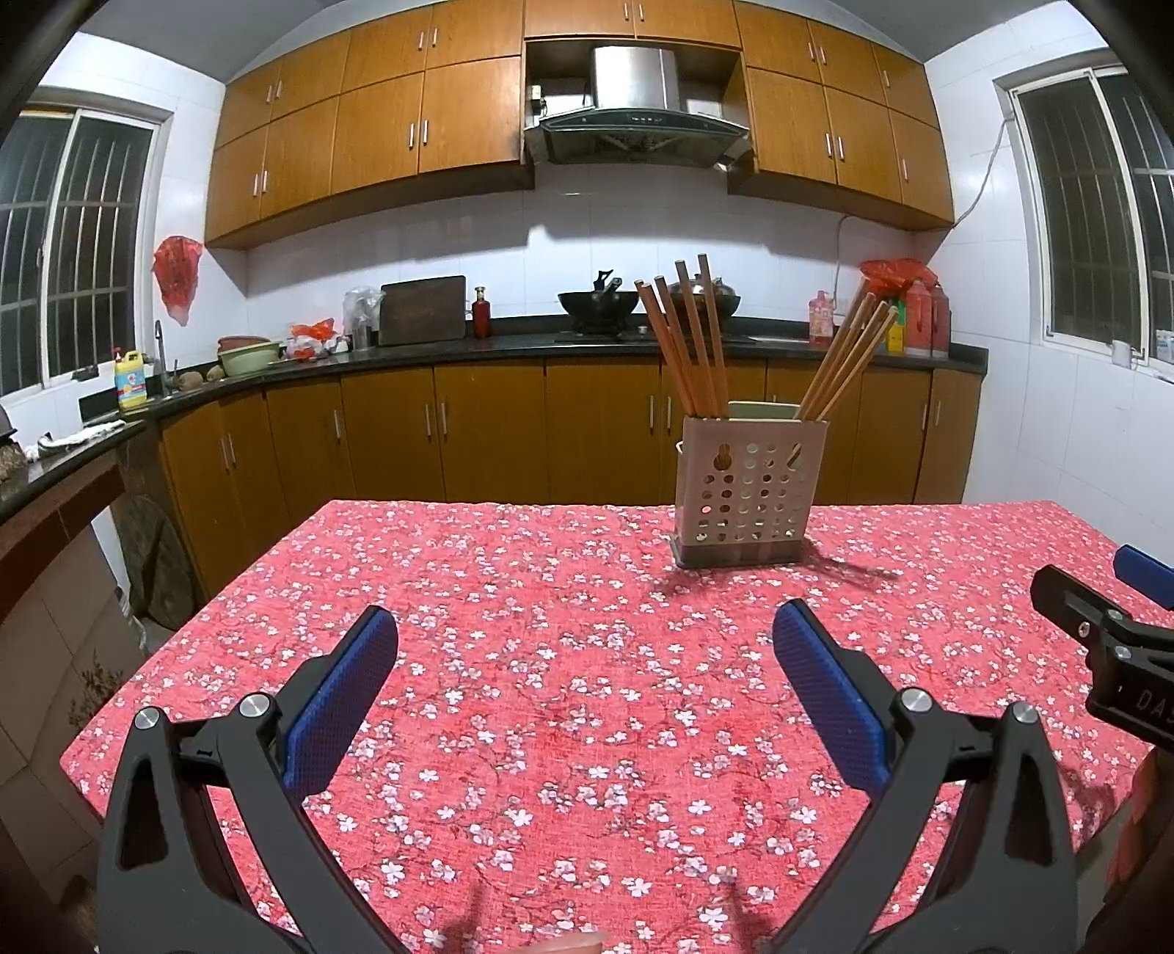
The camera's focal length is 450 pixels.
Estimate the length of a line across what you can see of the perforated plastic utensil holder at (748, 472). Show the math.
Physical span ~ 15.7 cm
Edges: (744, 566), (754, 402)
Span in pixels = sqrt((754 - 744)**2 + (566 - 402)**2) = 164 px
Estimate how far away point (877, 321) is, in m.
0.302
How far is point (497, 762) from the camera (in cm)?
21.3
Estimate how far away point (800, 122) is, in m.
1.291
